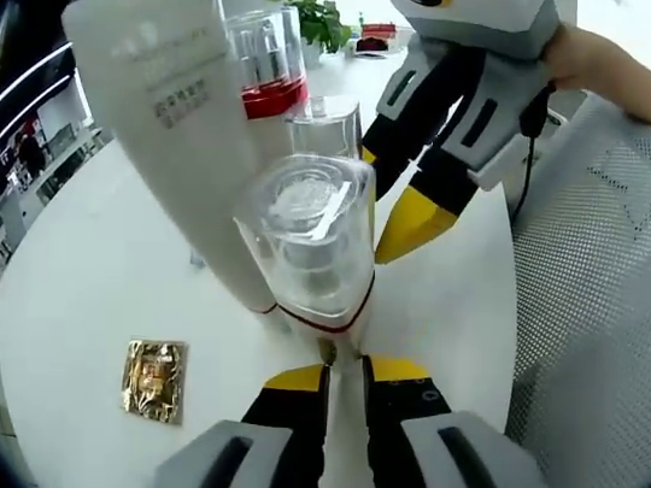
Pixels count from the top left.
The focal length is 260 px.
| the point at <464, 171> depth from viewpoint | 9.3 centimetres |
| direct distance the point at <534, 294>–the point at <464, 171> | 13.1 centimetres |
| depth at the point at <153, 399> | 12.5 centimetres |
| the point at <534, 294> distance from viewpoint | 14.2 centimetres |
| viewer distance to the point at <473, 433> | 4.6 centimetres |
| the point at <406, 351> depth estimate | 13.9 centimetres |
